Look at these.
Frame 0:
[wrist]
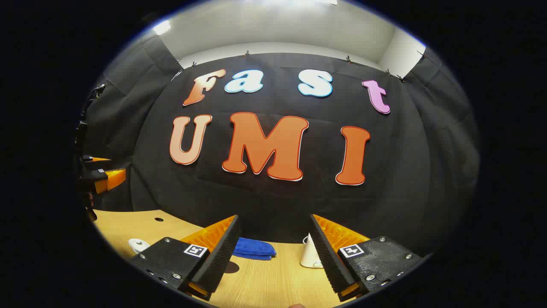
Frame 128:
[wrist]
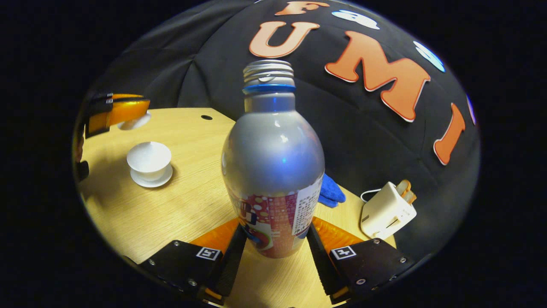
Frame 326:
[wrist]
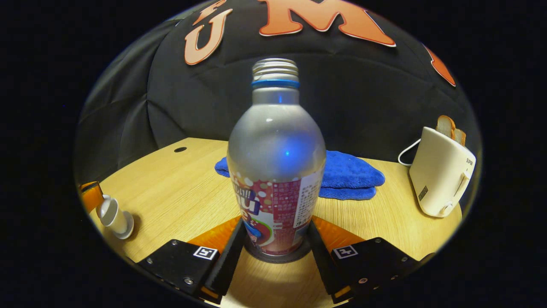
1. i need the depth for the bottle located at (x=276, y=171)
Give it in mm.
64 mm
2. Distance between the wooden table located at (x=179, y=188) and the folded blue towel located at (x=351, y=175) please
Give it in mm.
397 mm
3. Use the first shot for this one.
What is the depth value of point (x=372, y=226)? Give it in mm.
559 mm
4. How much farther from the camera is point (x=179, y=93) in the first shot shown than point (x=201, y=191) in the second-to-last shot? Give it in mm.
584 mm
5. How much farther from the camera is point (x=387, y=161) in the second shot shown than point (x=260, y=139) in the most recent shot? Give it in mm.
357 mm
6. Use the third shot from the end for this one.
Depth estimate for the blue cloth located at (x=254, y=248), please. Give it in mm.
508 mm
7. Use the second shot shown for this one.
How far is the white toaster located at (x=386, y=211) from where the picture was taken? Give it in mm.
276 mm
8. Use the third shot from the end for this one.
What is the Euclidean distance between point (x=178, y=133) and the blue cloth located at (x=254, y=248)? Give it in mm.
894 mm
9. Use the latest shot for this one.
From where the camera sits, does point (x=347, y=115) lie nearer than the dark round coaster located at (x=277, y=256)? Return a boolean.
False
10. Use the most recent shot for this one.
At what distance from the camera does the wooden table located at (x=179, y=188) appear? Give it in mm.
282 mm
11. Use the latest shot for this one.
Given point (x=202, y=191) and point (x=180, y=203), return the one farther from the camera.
Point (x=202, y=191)
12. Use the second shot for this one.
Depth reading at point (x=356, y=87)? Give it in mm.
341 mm
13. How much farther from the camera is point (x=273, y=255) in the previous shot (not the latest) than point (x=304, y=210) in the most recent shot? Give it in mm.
25 mm
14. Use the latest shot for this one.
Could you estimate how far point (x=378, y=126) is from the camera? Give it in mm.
298 mm
